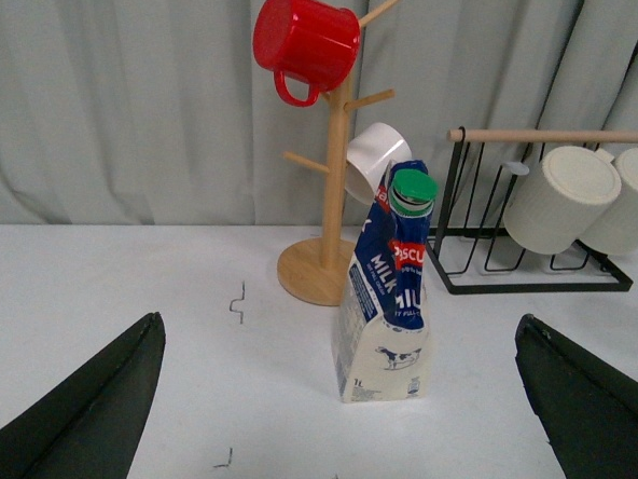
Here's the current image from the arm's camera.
Subtracting the camera distance of the red mug from that of the wooden mug tree, is the result positive or negative?
(1) positive
(2) negative
Answer: (1)
Using a depth slice that isolates whichever of the red mug and the wooden mug tree is nearer, would the slice contain the wooden mug tree?
(1) yes
(2) no
Answer: (2)
If the image were wrongly displayed as its mirror image, which way would one look from the cup to find the red mug, left or right?
(1) left
(2) right
Answer: (2)
Which side of the wooden mug tree, left or right from the camera's view, can a gripper come in from sideways with no risk of bumping the cup?
(1) right
(2) left
Answer: (2)
